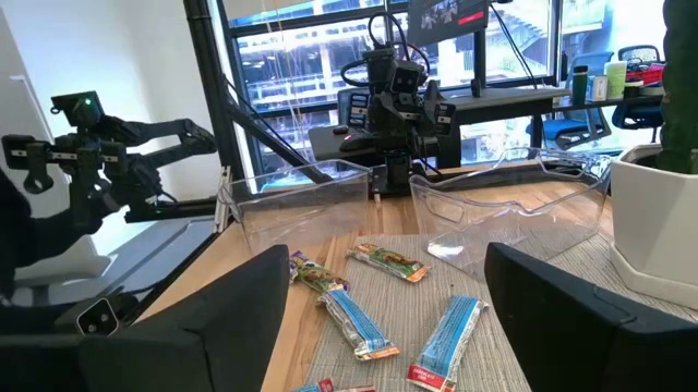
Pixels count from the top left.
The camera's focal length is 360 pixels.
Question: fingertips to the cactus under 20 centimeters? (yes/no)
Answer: No

